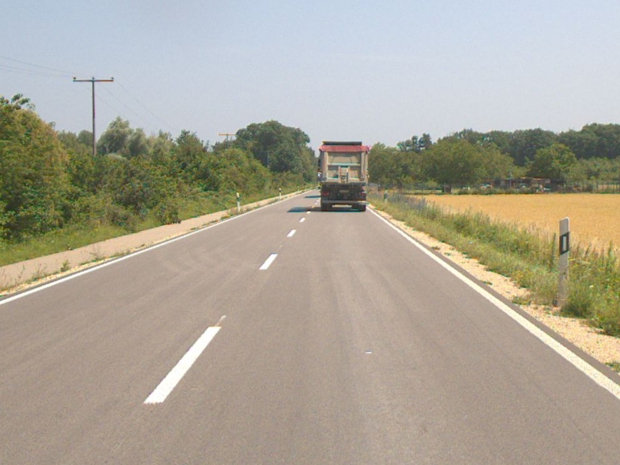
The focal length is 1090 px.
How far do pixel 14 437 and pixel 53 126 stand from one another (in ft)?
96.5

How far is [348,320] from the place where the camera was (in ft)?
40.9

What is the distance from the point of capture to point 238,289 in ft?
52.6

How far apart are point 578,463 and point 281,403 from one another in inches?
92.6

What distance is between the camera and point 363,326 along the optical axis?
11955mm

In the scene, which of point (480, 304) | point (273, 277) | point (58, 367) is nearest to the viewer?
point (58, 367)

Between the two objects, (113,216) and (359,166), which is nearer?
(113,216)

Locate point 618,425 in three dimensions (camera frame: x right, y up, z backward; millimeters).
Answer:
(1987, -1187, -7026)

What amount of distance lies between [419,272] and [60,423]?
12.4m

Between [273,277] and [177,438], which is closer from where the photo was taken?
[177,438]

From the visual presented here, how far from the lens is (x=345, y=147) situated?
57.7 metres

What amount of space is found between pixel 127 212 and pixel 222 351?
34780 millimetres

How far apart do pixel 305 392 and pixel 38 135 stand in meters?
28.0

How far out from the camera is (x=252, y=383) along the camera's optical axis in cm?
855

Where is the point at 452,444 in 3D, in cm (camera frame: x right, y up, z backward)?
(85, -120, -651)

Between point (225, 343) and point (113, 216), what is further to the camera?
point (113, 216)

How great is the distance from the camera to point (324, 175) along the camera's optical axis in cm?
5702

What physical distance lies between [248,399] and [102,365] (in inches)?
87.1

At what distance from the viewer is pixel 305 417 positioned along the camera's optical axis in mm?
7406

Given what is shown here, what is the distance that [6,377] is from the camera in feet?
30.9

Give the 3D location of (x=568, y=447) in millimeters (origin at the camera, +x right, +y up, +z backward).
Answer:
(1540, -1224, -6525)

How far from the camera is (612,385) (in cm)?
836

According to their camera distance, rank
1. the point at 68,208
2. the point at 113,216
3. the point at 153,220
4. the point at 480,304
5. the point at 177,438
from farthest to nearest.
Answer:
1. the point at 153,220
2. the point at 113,216
3. the point at 68,208
4. the point at 480,304
5. the point at 177,438
